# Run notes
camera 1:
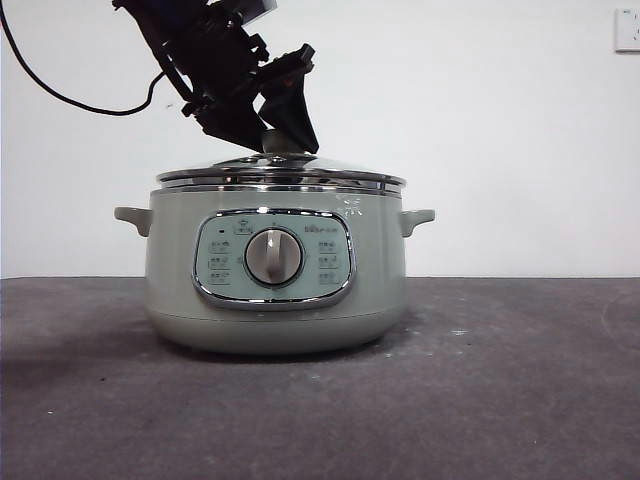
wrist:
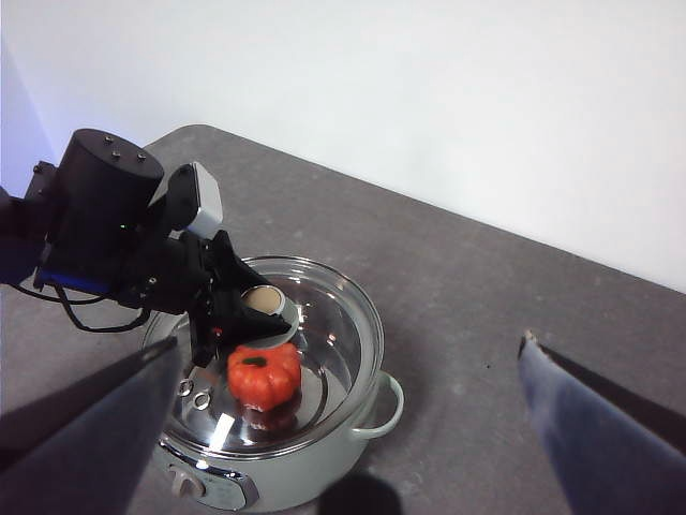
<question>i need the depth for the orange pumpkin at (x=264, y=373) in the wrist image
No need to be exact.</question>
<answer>The camera is 50 cm from the orange pumpkin at (x=264, y=373) in the wrist image.</answer>
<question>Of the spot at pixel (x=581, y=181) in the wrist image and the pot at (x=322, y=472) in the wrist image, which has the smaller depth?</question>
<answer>Should be the pot at (x=322, y=472) in the wrist image.</answer>
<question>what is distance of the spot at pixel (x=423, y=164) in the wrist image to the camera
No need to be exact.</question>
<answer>Estimated at 87 cm.</answer>
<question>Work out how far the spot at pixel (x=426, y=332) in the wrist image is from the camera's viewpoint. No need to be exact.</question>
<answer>Around 68 cm.</answer>
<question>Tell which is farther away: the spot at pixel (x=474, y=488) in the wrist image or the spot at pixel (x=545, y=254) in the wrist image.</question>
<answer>the spot at pixel (x=545, y=254) in the wrist image</answer>
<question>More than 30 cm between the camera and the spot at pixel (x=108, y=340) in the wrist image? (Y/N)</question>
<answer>Y</answer>
